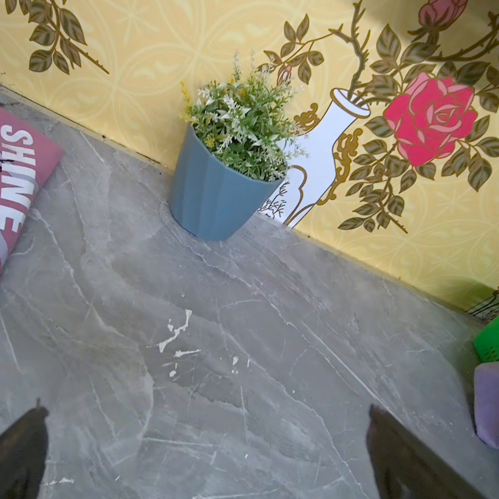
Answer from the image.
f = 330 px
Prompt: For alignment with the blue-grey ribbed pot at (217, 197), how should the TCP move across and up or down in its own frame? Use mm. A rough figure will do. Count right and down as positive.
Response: [17, 39]

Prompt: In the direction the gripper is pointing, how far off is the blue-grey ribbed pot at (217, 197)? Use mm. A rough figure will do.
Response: 302

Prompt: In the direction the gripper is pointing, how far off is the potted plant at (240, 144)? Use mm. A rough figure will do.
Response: 321

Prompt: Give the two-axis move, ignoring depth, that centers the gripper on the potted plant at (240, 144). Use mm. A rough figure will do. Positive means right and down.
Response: [43, -14]

